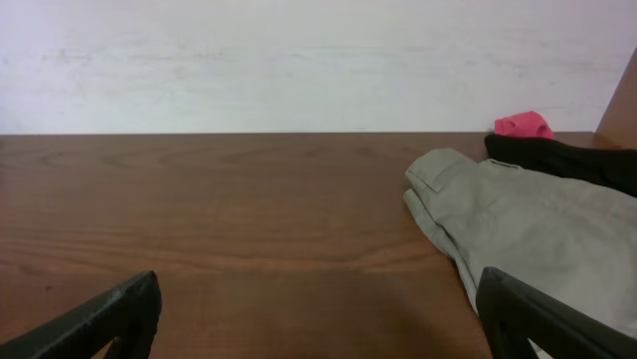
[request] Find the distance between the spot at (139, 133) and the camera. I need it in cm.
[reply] 60.2 cm from the camera.
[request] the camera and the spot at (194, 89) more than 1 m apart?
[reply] no
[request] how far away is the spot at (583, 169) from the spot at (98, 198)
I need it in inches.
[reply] Best guess: 26.1 in.
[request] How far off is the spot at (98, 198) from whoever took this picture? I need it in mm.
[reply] The spot at (98, 198) sits about 423 mm away.
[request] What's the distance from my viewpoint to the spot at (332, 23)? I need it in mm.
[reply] 510 mm.
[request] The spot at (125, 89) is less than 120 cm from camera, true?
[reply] yes
